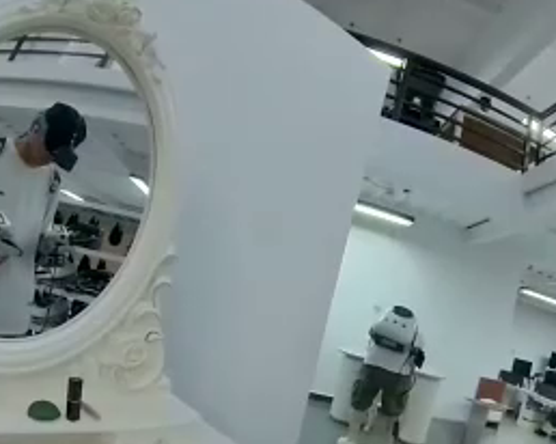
What's the range from the camera to point 199,358? I need it in m. No need to be exact. Answer: 0.87
What's the range from the camera to point 544,414? I need it in m. No need to be exact. Answer: 3.32
What's the range from the camera to point 186,328? I need it in m. No need to be exact. Answer: 0.88
What's the range from the camera to point 365,158? I need it in m. No need to be exact. Answer: 1.09
